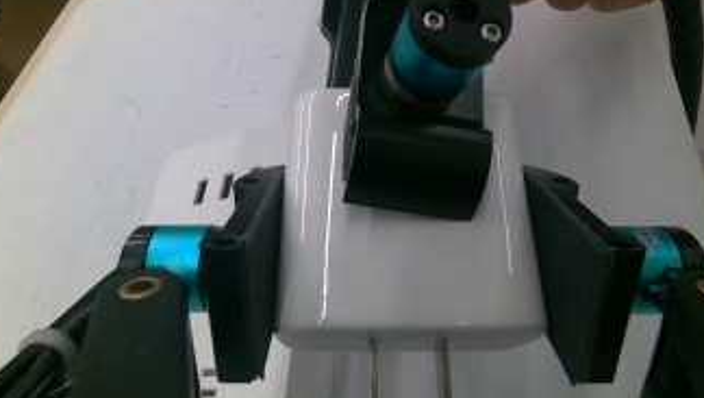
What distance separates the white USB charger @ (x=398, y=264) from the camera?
7.5 cm

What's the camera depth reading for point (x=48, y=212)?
31.5 cm

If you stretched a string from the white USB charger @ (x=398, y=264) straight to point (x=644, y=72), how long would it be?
16.0 cm

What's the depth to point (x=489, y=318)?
7.3 cm

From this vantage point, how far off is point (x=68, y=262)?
27.6 cm

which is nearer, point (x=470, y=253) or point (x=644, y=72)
point (x=470, y=253)

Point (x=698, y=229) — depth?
14.4 cm

